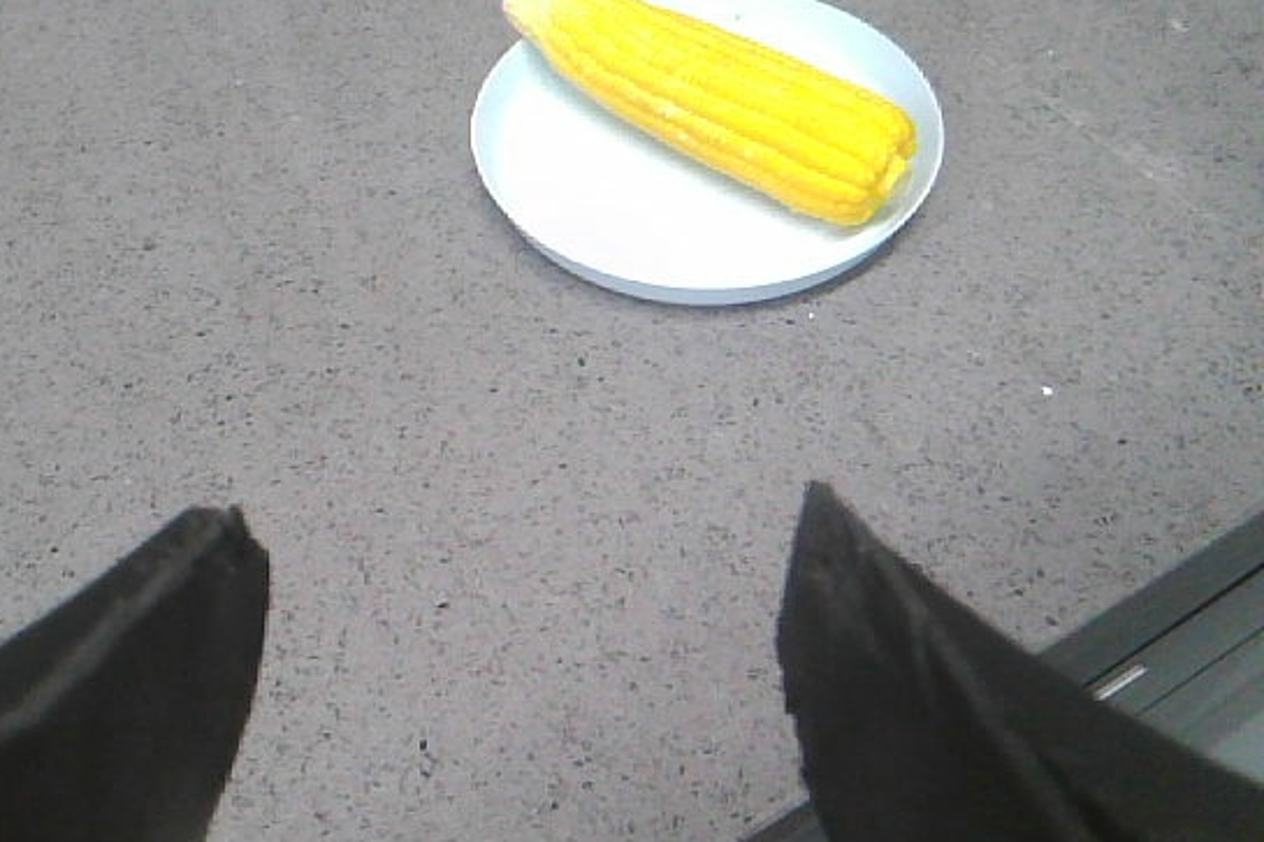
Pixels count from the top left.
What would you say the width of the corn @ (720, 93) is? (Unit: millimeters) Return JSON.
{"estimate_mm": 49}
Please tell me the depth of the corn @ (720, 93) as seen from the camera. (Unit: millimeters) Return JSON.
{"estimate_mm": 424}
